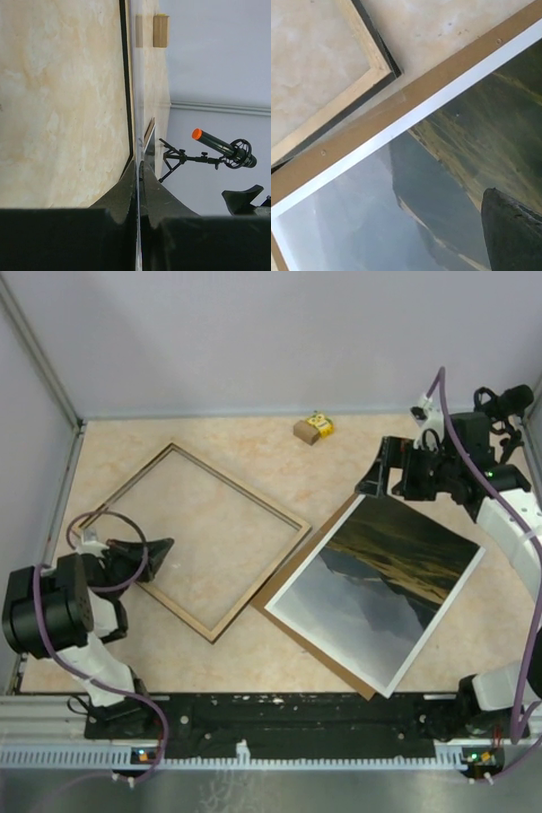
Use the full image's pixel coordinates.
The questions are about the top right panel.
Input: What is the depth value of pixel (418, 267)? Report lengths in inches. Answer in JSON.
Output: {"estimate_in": 14.2}
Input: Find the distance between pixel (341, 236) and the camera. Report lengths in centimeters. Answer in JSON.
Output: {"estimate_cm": 39.4}
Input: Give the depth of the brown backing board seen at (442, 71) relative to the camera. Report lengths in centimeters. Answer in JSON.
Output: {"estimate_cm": 35.1}
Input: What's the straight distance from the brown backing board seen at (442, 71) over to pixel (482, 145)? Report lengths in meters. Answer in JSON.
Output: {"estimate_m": 0.071}
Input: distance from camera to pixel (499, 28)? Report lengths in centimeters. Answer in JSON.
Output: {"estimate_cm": 33.1}
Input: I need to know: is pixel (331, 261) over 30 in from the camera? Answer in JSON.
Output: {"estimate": false}
